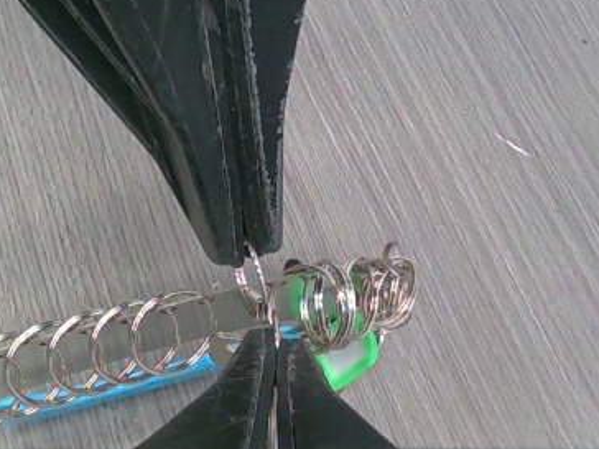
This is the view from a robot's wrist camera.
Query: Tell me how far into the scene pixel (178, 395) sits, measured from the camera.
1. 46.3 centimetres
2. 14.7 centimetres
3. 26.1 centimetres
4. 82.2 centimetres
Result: 3. 26.1 centimetres
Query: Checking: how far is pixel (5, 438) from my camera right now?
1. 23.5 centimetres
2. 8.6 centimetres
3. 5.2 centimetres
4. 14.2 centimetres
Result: 1. 23.5 centimetres
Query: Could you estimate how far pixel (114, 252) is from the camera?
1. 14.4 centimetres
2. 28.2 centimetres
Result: 2. 28.2 centimetres
